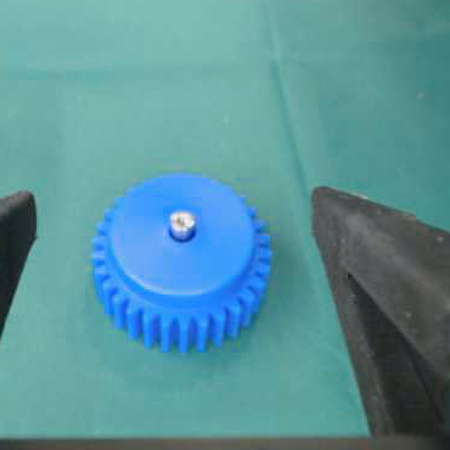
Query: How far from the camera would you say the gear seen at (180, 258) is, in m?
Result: I'd say 0.374 m.
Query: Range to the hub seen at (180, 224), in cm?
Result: Its depth is about 37.7 cm.
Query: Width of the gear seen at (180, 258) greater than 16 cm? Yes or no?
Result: No
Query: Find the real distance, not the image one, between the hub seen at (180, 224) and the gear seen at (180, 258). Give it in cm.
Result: It comes to 1.6 cm.
